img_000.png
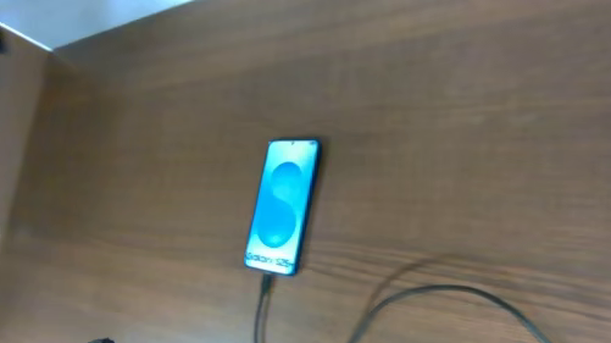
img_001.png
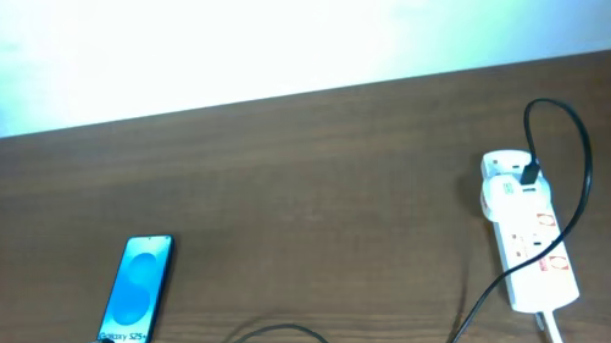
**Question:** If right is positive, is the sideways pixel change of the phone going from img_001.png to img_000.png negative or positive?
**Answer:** positive

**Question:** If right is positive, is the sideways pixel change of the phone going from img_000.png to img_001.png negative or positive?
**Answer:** negative

